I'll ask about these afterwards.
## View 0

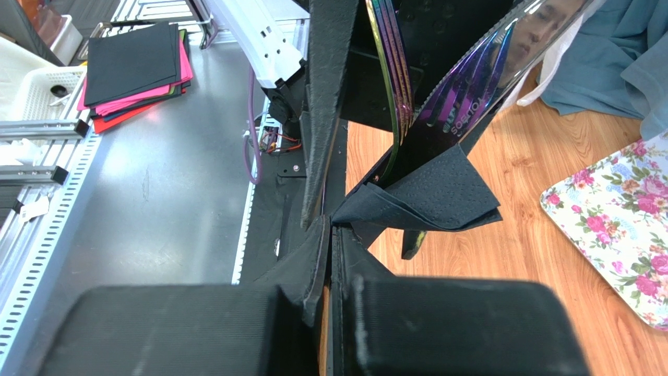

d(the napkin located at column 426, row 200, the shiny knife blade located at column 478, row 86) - 5.0 centimeters
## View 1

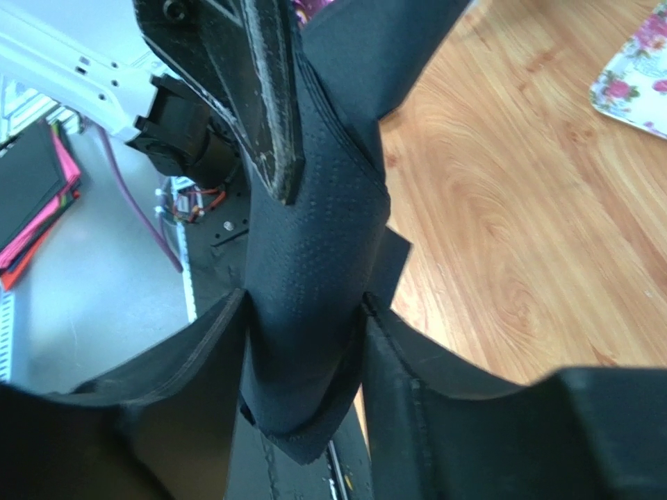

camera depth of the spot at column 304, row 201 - 10.0 centimeters
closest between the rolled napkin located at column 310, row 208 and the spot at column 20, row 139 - The rolled napkin located at column 310, row 208
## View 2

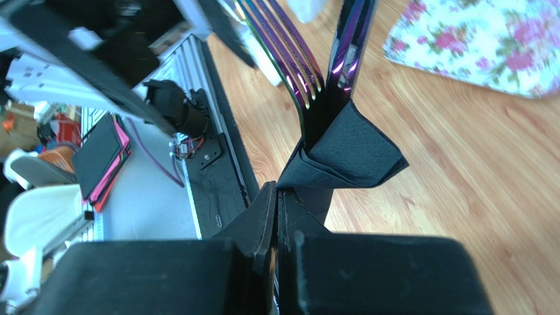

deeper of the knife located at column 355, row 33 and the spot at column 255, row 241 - The knife located at column 355, row 33
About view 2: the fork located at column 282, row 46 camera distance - 10.8 centimeters
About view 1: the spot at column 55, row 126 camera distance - 77.2 centimeters
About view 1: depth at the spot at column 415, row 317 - 41.8 centimeters
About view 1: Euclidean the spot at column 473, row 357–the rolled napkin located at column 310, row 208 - 32.8 centimeters
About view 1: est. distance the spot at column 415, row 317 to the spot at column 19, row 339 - 60.3 centimeters
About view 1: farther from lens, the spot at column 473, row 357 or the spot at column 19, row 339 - The spot at column 19, row 339
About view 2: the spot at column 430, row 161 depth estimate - 36.4 centimeters
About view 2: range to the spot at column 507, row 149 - 32.2 centimeters
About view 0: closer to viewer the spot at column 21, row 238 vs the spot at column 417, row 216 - The spot at column 417, row 216
